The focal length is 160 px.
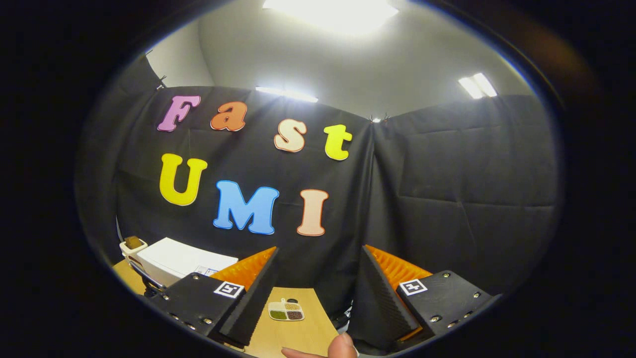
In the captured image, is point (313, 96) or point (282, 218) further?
point (313, 96)

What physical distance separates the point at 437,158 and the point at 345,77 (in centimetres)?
198.0

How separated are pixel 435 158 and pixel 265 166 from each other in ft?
2.776

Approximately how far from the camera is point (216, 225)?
63.0 cm

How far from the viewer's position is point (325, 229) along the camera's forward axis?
2.650 ft

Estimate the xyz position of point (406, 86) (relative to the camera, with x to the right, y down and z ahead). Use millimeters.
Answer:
(1262, -1558, 1618)

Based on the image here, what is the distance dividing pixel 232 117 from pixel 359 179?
2.782 feet

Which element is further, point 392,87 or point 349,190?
point 392,87

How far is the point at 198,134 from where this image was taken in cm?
65.1

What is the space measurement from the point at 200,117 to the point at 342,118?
934mm

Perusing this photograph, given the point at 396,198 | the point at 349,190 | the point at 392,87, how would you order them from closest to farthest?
the point at 396,198 → the point at 349,190 → the point at 392,87

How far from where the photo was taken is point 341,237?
2.661 ft

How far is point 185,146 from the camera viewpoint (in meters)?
0.613

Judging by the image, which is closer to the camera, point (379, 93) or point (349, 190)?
point (349, 190)

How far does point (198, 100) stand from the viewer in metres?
0.642

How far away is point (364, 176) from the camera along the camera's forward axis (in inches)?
35.68

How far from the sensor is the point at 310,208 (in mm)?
803

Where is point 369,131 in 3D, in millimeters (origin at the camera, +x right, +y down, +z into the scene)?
(361, -411, 1038)

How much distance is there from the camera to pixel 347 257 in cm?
78.5

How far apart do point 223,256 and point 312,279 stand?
0.500m

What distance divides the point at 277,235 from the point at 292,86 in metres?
2.564

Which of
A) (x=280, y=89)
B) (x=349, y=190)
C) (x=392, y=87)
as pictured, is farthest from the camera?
(x=280, y=89)

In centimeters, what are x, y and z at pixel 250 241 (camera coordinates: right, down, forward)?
(-33.2, 32.6, 67.4)
